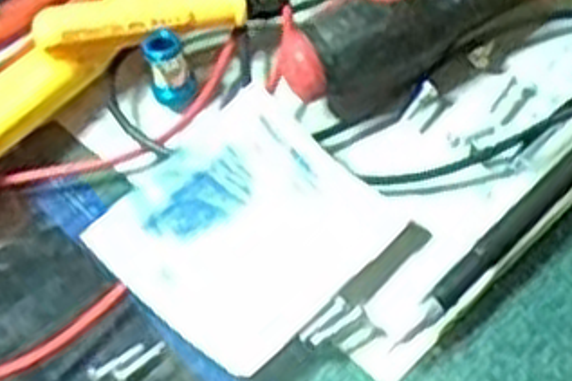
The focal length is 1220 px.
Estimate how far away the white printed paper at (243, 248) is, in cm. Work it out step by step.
Edge pixels: (157, 316), (323, 149)
Real size ≈ 7.0 cm
Apparent size = sqrt((323 - 157)^2 + (316 - 149)^2) = 235 px
Depth = focal length * real size / apparent size = 1220 * 7.0 / 235 = 36.3 cm
